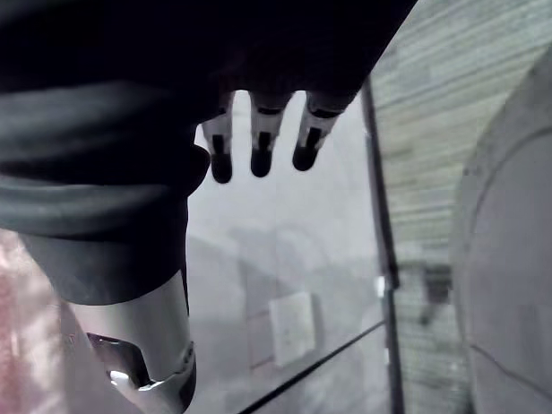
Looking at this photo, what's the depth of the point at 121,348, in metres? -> Approx. 0.066 m
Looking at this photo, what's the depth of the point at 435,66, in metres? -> Approx. 0.547 m
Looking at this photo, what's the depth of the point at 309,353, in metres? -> Approx. 0.372 m
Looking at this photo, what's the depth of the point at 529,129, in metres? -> Approx. 0.125 m
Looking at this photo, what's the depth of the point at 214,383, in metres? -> Approx. 0.265 m
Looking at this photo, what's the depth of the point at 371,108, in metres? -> Approx. 0.621 m
